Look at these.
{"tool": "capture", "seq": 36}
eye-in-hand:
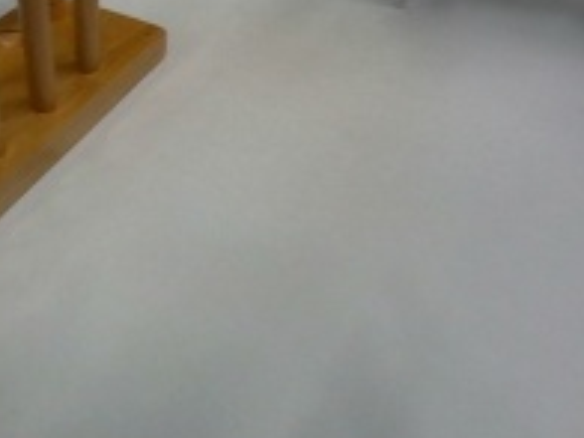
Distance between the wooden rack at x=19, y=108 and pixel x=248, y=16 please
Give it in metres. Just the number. 0.140
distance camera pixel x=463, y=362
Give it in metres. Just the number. 0.200
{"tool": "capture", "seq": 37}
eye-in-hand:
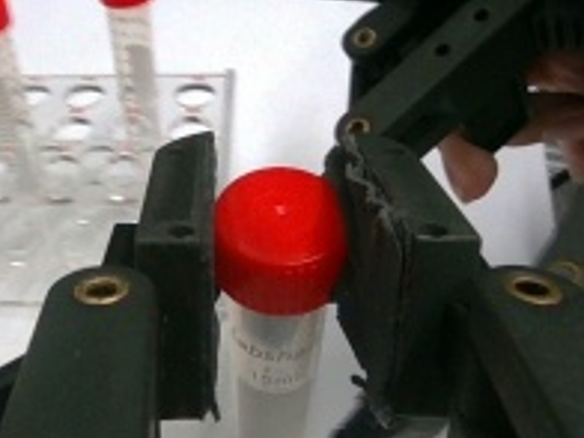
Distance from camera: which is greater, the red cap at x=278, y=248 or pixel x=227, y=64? pixel x=227, y=64
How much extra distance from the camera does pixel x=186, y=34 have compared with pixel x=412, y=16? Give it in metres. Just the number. 0.284
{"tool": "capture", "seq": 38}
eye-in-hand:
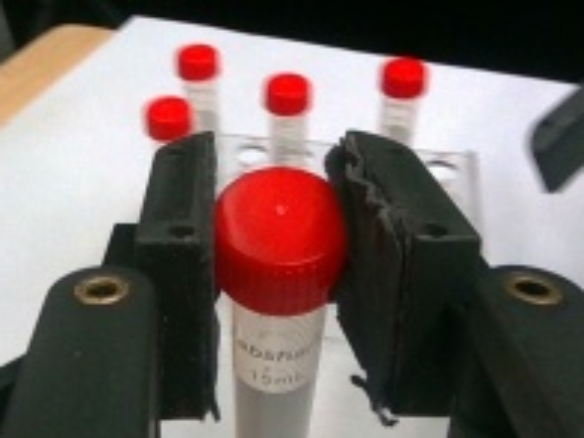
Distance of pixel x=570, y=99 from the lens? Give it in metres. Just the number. 0.220
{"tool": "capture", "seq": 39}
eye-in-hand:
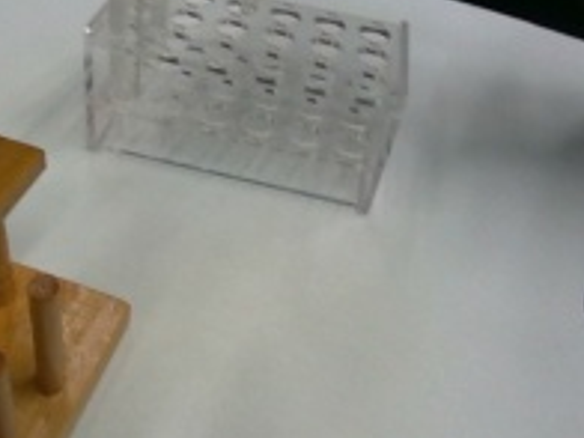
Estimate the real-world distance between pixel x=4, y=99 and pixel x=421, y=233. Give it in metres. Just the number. 0.246
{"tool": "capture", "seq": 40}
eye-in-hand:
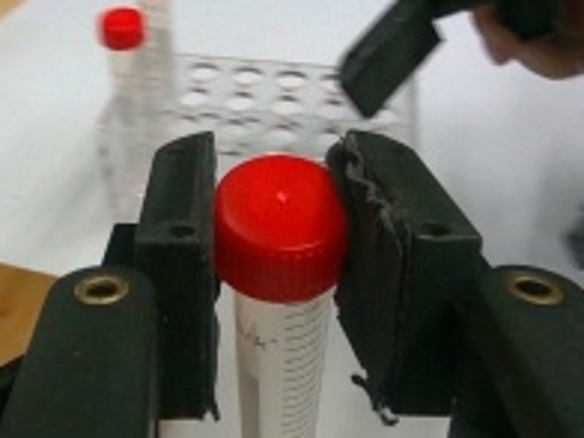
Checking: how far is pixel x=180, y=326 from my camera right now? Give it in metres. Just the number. 0.076
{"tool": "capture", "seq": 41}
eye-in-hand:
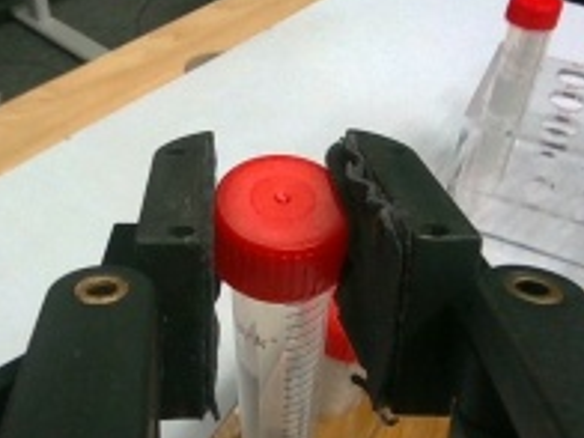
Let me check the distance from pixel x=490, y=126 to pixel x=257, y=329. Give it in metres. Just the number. 0.239
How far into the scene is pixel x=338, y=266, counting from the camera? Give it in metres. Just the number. 0.091
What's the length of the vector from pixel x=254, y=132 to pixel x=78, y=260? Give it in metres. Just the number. 0.145
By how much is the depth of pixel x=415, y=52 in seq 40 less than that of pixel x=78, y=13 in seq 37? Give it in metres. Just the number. 0.225
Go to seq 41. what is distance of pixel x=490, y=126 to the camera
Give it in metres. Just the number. 0.309
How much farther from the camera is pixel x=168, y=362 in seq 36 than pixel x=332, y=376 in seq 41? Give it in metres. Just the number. 0.025
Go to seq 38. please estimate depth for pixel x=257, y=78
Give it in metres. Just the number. 0.532
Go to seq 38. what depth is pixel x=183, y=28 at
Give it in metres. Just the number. 0.599
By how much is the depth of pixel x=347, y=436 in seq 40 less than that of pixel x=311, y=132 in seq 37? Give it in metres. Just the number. 0.078
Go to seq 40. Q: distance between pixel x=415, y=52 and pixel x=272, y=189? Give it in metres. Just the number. 0.153
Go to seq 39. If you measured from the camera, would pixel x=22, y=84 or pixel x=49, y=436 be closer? pixel x=49, y=436
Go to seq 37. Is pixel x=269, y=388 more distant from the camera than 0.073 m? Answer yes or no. yes
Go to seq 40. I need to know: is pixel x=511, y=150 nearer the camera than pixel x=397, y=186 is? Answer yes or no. no
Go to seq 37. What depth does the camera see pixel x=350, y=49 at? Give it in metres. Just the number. 0.152
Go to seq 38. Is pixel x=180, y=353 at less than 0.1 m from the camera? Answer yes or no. yes
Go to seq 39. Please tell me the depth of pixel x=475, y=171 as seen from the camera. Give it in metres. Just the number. 0.389
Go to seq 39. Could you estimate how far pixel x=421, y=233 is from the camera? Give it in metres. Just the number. 0.343
